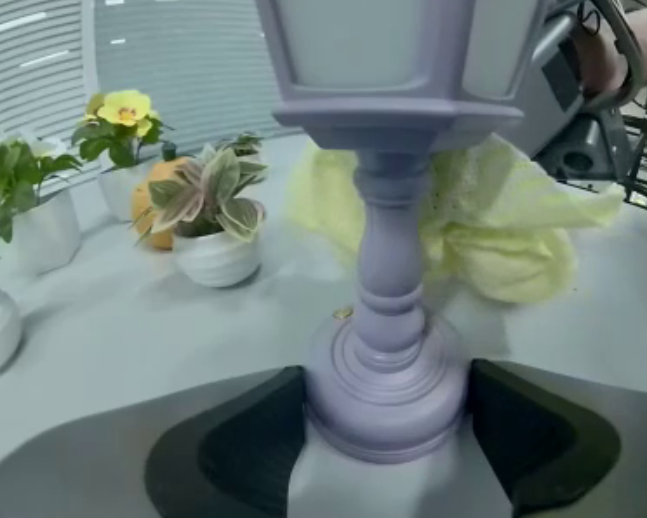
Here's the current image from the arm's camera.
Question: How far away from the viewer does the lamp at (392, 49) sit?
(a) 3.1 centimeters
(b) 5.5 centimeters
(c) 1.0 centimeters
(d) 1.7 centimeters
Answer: a

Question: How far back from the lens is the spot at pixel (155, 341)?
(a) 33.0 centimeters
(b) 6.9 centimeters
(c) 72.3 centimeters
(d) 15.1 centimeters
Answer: d

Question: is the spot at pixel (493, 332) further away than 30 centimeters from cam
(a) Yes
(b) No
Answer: b

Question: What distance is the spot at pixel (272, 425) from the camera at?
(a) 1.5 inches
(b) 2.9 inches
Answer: b

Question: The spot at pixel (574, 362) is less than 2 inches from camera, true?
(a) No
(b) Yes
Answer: a

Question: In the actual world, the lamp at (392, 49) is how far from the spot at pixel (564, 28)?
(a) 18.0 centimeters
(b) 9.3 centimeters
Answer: b

